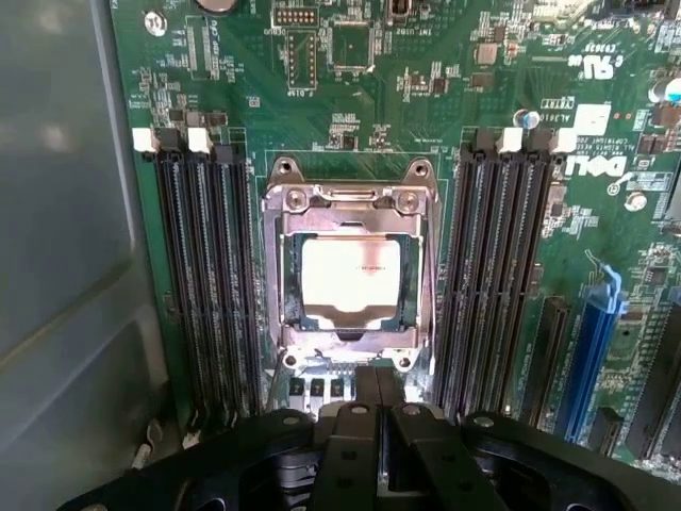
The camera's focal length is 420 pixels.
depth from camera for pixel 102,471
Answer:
Maybe 16.6 centimetres.
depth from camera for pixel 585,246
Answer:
Maybe 18.4 centimetres.
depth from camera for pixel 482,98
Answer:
Maybe 16.1 centimetres.
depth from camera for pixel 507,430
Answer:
Maybe 9.6 centimetres.
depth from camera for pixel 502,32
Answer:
Maybe 15.2 centimetres.
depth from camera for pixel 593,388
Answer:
Maybe 20.0 centimetres.
